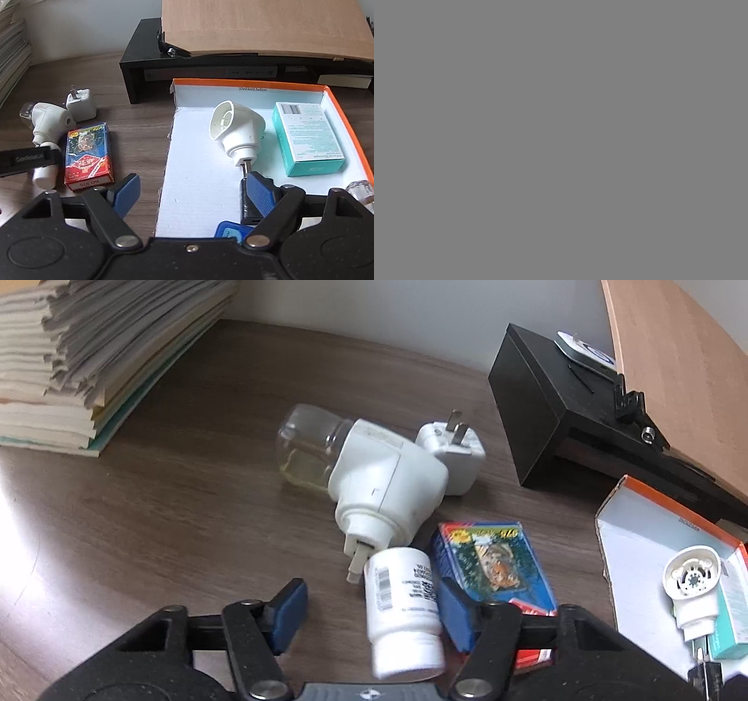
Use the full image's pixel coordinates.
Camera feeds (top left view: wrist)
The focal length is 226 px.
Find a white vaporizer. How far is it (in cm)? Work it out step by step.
Position in the image: (236, 134)
Edges: (227, 155), (245, 107)
Apparent span = √((245 - 227)² + (155 - 107)²) = 51 px
Physical span ≈ 5.6 cm
Depth = focal length × physical span / apparent span = 226 × 5.6 / 51 = 24.8 cm
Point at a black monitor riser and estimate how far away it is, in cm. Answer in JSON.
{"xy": [252, 61], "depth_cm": 29.6}
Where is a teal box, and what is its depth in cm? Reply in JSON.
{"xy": [308, 137], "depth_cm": 23.8}
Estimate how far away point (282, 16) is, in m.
0.301
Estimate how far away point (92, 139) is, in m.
0.268
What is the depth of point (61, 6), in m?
0.407
